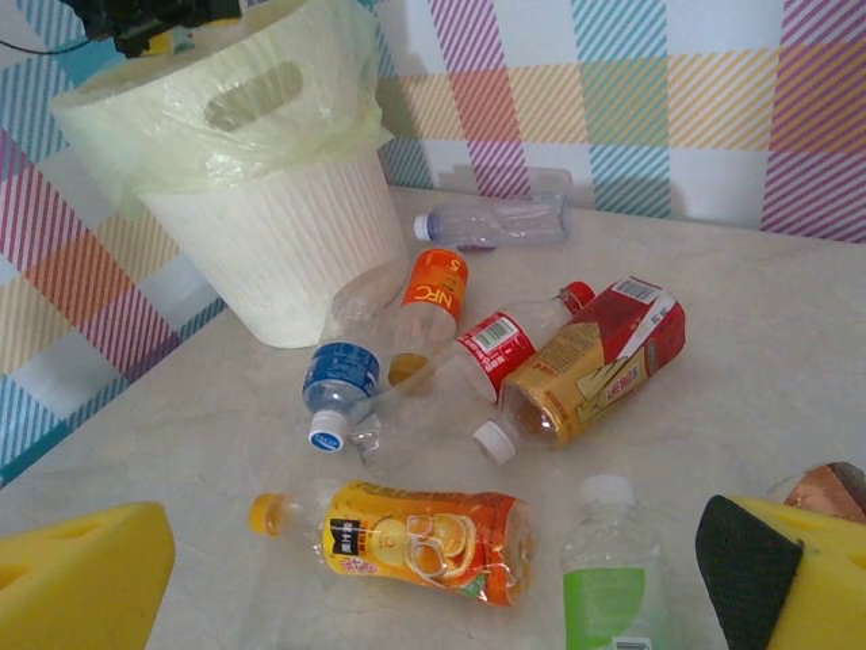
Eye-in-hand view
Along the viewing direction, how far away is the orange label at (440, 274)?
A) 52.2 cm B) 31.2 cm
A
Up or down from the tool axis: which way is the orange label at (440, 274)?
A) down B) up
A
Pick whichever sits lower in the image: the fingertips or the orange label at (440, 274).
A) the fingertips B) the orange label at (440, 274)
A
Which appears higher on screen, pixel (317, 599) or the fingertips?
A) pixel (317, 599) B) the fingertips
B
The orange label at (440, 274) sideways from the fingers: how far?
Right 1.0 cm.
